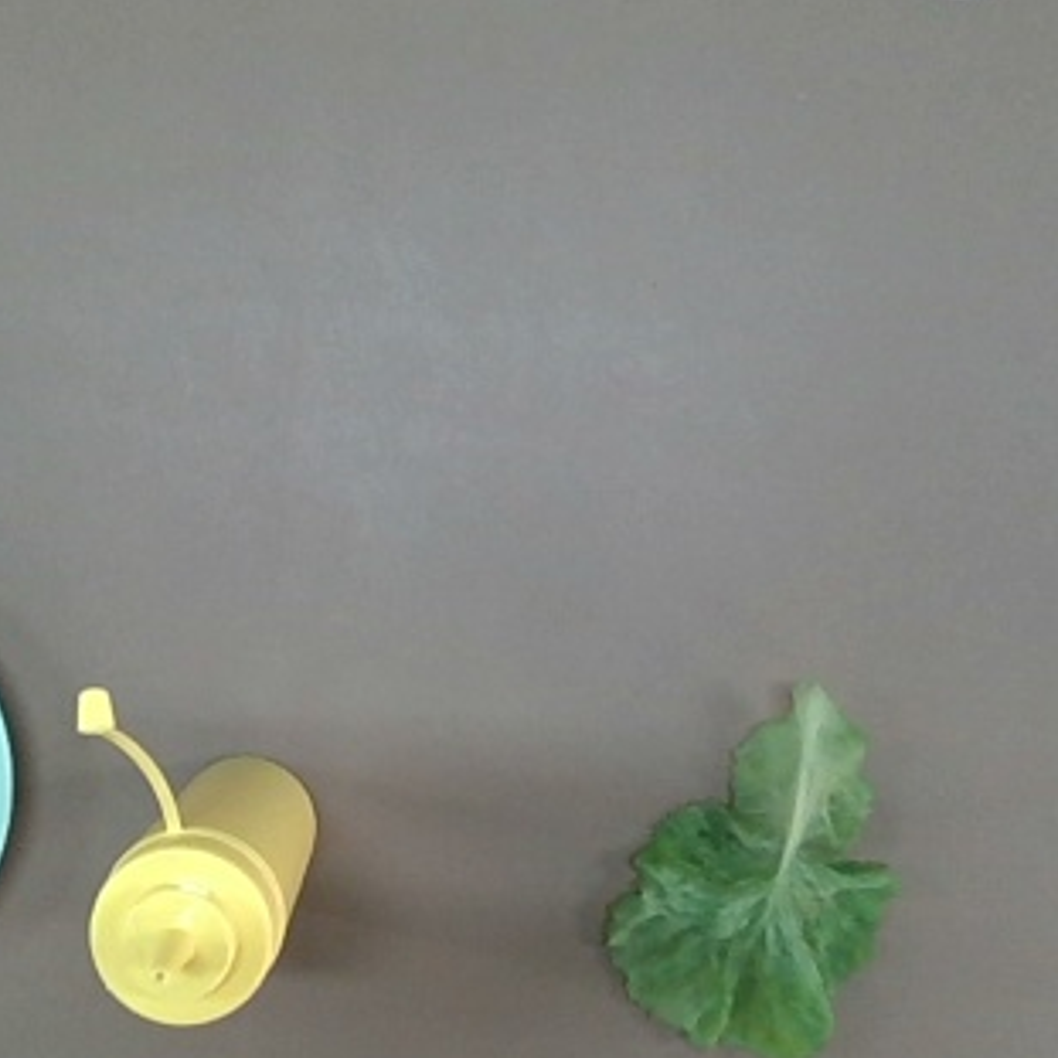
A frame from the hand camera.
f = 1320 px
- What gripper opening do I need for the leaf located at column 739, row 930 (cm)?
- 10.7 centimetres.
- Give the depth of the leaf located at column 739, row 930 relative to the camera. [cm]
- 58.2 centimetres.
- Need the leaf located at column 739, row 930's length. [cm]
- 15.3 centimetres.
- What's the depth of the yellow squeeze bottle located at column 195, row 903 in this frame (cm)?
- 42.5 centimetres.
